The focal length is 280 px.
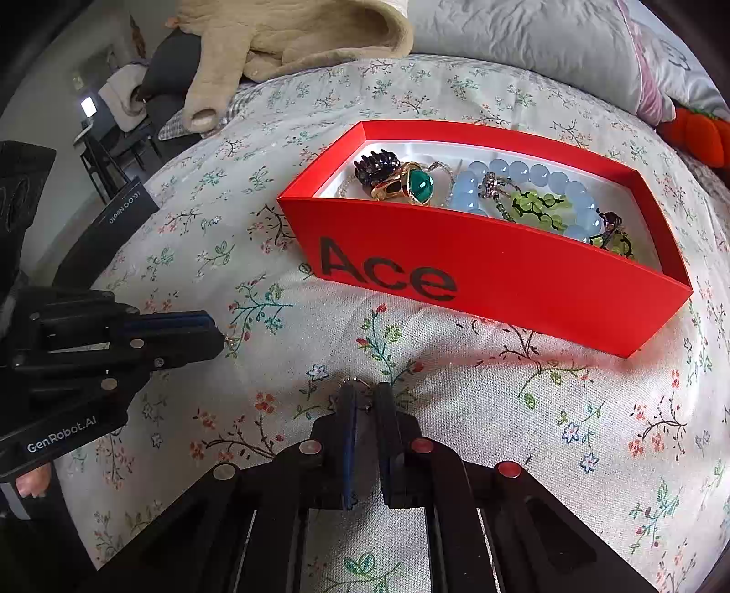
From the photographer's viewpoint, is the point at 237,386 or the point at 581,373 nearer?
the point at 581,373

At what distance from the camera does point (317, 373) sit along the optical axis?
0.128 metres

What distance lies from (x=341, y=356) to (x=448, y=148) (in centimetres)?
13.1

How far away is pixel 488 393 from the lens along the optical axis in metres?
0.101

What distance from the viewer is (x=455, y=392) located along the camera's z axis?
0.345 feet

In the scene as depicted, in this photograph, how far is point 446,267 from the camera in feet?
0.352

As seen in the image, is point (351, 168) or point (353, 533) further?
point (351, 168)

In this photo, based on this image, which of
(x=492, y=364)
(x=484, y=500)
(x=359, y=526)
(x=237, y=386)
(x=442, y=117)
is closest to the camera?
(x=484, y=500)

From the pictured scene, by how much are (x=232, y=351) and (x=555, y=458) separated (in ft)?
0.540

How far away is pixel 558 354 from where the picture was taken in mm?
105

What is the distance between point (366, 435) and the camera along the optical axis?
0.108m

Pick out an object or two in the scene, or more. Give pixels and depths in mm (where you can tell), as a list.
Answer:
- small beaded ring (360,388)
- grey pillow (547,49)
- green stone (410,184): 109 mm
- pale blue bead bracelet (539,178)
- black box (106,232)
- red box (502,283): 100 mm

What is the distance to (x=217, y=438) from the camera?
11.5cm

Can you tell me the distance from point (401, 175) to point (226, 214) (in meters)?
0.158

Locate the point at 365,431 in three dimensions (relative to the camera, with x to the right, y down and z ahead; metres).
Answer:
(0.000, 0.045, 0.109)

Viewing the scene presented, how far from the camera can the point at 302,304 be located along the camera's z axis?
14.6cm

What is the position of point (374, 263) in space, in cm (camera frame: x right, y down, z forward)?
(0.4, -2.6, 12.5)

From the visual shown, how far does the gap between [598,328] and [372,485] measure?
114mm
